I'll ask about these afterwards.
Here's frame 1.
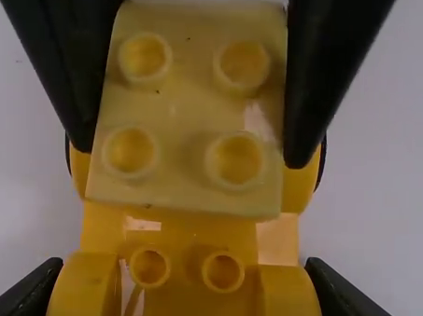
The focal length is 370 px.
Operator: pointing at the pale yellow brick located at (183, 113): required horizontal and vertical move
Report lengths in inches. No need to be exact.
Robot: Centering the claw on the pale yellow brick located at (183, 113) means moving it 0 in to the right and 2 in up.
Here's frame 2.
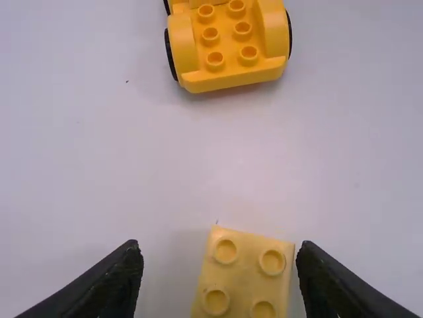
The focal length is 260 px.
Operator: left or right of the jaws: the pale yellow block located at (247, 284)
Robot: The pale yellow block located at (247, 284) is positioned to the gripper's right.
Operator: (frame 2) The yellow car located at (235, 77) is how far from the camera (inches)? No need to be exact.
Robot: The estimated depth of the yellow car located at (235, 77) from the camera is 5 in.
